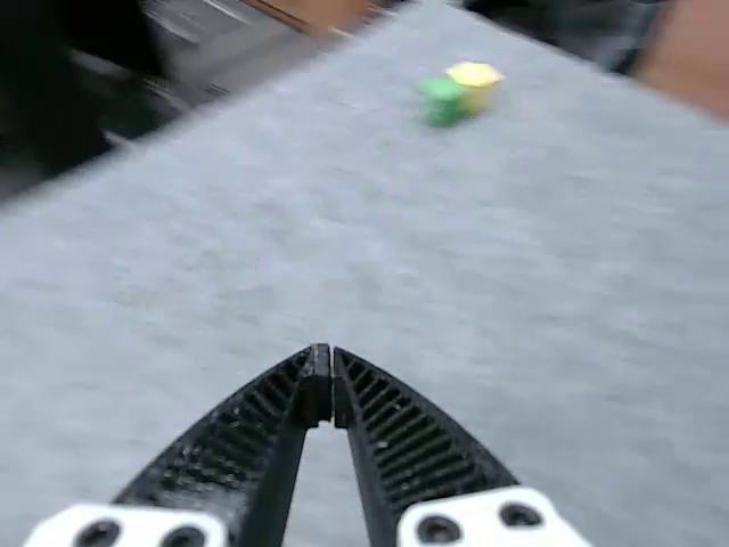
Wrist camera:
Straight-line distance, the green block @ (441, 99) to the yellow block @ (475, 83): thirty-one millimetres.
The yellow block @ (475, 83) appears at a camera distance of four hundred four millimetres.
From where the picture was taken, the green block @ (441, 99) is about four hundred one millimetres away.
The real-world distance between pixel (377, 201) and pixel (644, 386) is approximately one hundred ninety-eight millimetres.
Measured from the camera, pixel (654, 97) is three hundred ninety-seven millimetres away.
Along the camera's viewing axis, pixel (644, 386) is two hundred eighty-six millimetres out.
